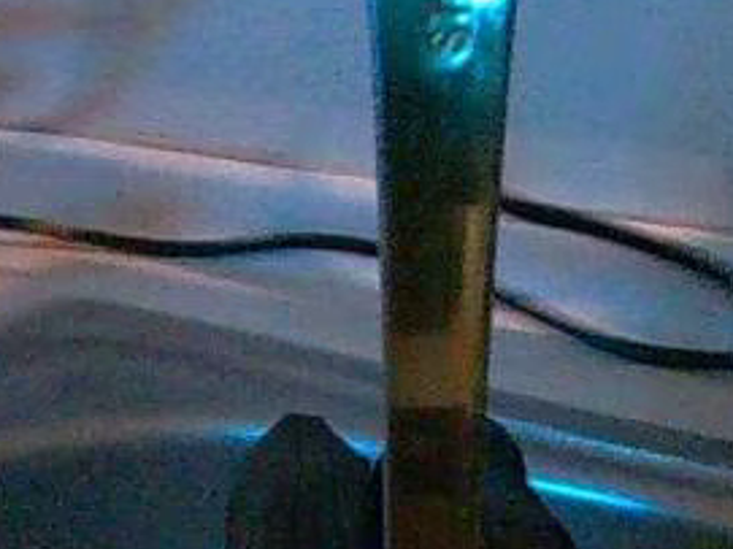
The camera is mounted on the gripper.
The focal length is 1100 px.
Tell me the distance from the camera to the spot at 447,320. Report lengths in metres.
0.06
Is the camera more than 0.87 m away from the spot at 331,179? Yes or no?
no
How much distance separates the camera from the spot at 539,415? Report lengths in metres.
0.30
